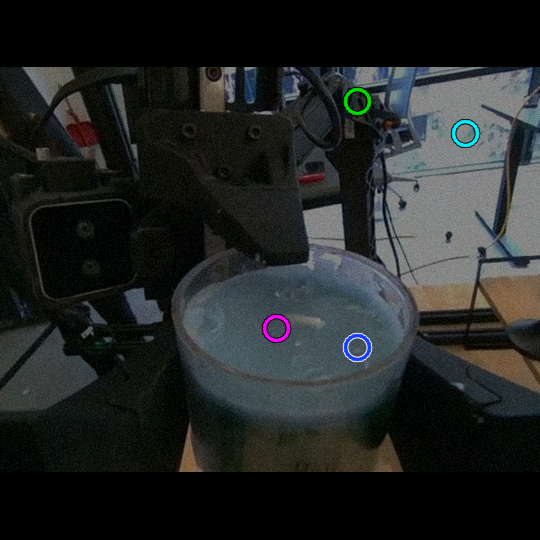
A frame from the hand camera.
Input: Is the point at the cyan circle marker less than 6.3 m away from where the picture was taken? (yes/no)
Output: yes
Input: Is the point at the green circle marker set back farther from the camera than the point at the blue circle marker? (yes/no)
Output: yes
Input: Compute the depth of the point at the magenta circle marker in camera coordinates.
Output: approximately 0.080 m
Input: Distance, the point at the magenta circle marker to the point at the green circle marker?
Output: approximately 0.423 m
